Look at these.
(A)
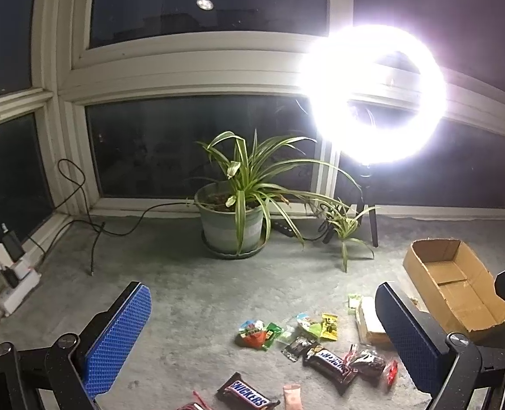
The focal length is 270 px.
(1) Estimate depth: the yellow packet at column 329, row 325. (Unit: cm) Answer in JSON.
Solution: {"answer_cm": 39.0}
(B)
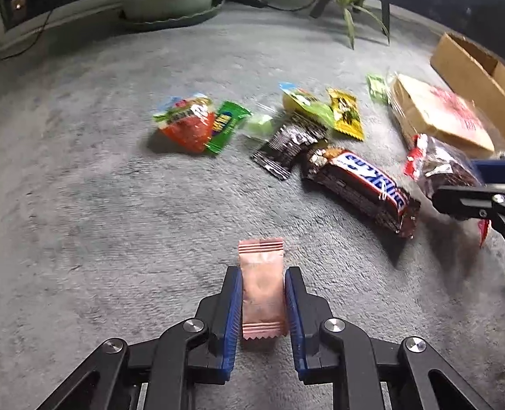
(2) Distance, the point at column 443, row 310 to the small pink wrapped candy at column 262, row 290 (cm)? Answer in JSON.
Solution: {"answer_cm": 11.7}
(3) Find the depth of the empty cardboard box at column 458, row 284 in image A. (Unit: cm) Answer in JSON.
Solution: {"answer_cm": 44.2}
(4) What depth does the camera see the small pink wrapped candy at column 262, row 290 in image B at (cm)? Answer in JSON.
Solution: {"answer_cm": 12.1}
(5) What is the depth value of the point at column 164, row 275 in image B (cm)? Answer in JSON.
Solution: {"answer_cm": 13.0}
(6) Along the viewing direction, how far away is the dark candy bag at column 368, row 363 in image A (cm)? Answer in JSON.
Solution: {"answer_cm": 30.7}
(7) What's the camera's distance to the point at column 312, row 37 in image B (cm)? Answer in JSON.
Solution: {"answer_cm": 28.0}
